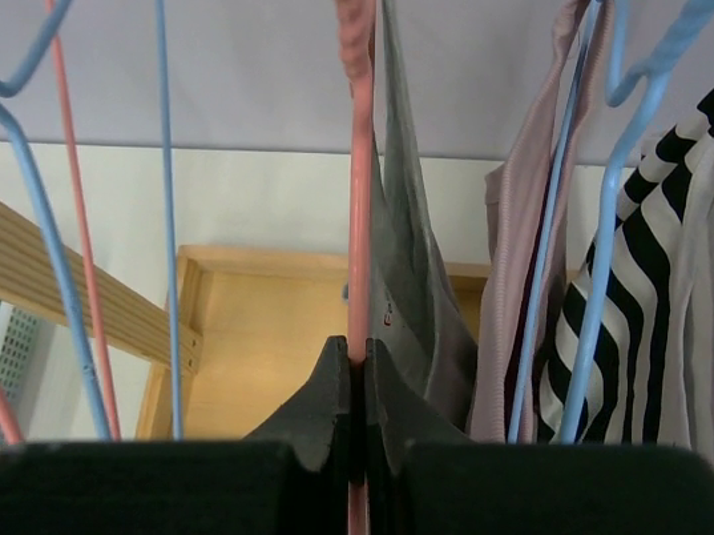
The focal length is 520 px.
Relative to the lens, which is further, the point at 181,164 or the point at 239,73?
the point at 181,164

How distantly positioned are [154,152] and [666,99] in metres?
0.616

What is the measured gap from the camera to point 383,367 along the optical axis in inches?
4.52

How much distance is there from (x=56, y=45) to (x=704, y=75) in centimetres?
64.2

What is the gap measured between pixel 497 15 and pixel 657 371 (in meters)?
0.328

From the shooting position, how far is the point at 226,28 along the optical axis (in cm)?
49.8

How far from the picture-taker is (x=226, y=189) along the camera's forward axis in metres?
0.675

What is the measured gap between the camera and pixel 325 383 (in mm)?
105

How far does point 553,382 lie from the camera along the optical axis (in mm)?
383

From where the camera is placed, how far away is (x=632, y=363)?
33.8 centimetres

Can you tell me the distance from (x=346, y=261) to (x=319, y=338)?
0.315 ft

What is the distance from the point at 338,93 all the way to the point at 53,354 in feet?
1.460

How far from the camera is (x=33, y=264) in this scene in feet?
1.030

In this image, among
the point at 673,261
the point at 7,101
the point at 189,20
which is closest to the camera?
the point at 673,261

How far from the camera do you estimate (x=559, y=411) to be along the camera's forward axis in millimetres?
382

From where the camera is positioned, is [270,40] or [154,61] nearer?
[270,40]

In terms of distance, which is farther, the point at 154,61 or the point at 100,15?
the point at 154,61

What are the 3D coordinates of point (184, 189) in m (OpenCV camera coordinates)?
(-0.224, -0.100, 0.679)

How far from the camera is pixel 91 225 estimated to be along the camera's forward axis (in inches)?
26.26

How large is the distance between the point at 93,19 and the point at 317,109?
23.7 cm

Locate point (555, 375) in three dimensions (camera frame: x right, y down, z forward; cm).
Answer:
(14.8, 8.1, 38.3)

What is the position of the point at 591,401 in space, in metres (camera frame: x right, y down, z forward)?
(0.172, 0.098, 0.376)

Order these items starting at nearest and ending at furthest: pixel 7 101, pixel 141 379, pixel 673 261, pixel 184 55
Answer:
pixel 673 261
pixel 184 55
pixel 141 379
pixel 7 101
